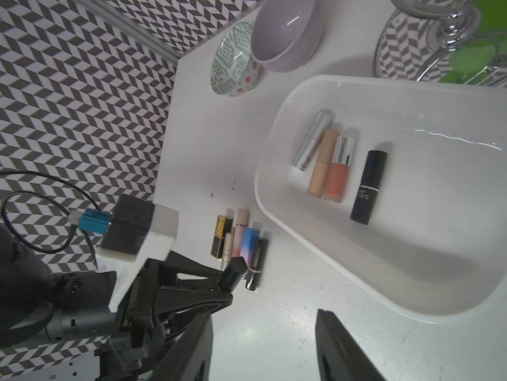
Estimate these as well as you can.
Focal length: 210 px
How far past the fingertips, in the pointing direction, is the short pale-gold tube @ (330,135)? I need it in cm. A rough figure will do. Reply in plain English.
The axial distance from the jaws to the short pale-gold tube @ (330,135) is 22 cm.
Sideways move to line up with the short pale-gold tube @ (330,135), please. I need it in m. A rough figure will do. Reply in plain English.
The lateral move that lines the hand up with the short pale-gold tube @ (330,135) is 0.10 m to the right.
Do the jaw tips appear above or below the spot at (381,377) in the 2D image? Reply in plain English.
The jaw tips appear above the spot at (381,377) in the 2D image.
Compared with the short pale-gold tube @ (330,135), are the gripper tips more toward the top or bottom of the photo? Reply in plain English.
The gripper tips are closer to the bottom edge than the short pale-gold tube @ (330,135).
